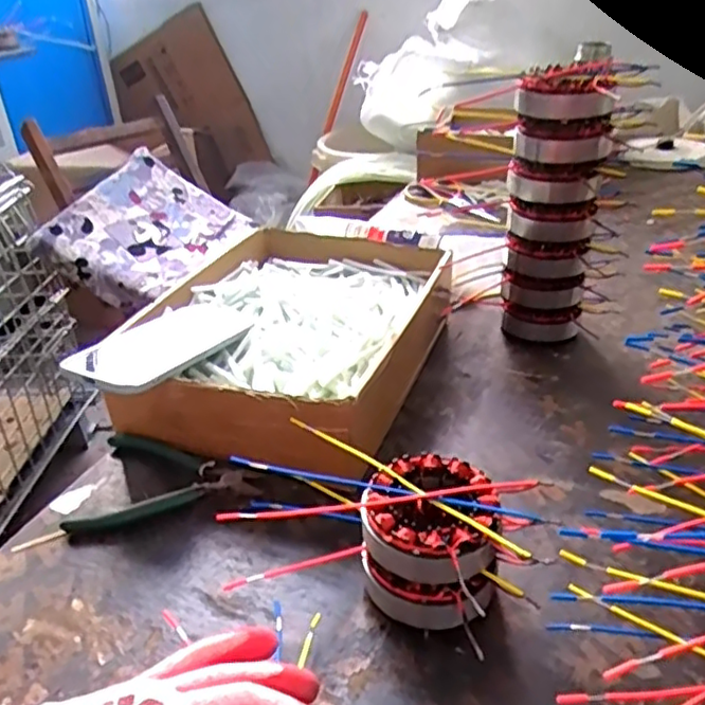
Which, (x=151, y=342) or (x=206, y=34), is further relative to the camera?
(x=206, y=34)

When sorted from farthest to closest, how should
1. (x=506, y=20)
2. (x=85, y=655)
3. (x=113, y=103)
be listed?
(x=113, y=103) → (x=506, y=20) → (x=85, y=655)

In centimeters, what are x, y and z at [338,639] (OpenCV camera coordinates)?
(-0.9, 18.0, 41.7)

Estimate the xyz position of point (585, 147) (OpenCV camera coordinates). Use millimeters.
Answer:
(212, -186, 605)

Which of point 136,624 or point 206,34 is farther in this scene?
point 206,34

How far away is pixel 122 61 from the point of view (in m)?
2.192

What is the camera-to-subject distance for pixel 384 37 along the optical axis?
6.243 ft

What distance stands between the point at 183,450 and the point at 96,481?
7.6 centimetres

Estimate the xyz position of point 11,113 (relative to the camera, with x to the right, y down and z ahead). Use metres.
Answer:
(-0.879, -0.615, 1.713)

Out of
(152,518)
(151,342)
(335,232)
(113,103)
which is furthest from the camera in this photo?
(113,103)

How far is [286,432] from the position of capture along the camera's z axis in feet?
1.706

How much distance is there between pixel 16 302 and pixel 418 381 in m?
0.938

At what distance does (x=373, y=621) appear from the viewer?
16.82 inches

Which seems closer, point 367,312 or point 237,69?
point 367,312

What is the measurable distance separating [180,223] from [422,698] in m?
1.125

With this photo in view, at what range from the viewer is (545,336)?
2.332 feet

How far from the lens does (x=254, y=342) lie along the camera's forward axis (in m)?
0.600

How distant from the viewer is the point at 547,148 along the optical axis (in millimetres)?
610

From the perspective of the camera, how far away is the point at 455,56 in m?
1.393

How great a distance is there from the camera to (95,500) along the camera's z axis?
21.39 inches

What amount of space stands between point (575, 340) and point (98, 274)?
87.6 cm

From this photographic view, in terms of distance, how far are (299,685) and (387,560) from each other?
92 millimetres

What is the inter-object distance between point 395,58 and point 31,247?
0.820 m
